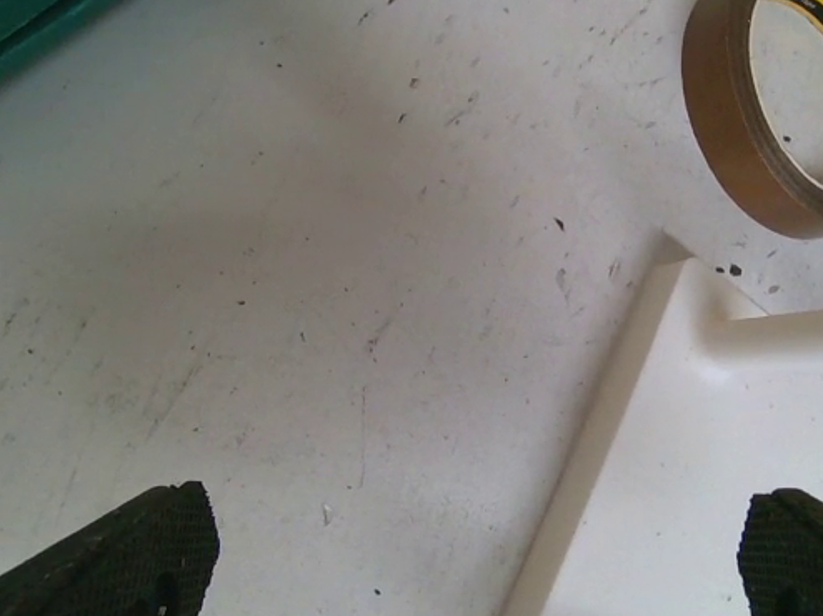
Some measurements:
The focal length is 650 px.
The distance from the fingertips to the white peg plate located at column 670, row 525 is 91 mm.
Relative to the jaws, the side-to-side position of the tape roll located at column 803, row 82 is 116 mm to the right.
In the gripper's frame, the tape roll located at column 803, row 82 sits relative to its pointing line, up or down, at 41 mm up.
